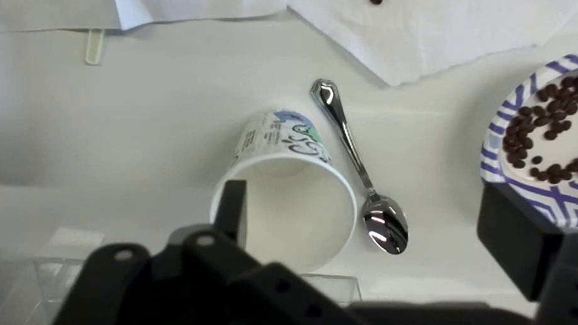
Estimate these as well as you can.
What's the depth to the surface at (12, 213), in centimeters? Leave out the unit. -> 40.4
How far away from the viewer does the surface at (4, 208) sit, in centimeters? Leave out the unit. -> 40.2
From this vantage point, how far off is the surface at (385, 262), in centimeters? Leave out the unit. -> 44.5
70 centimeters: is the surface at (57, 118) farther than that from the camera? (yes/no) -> No
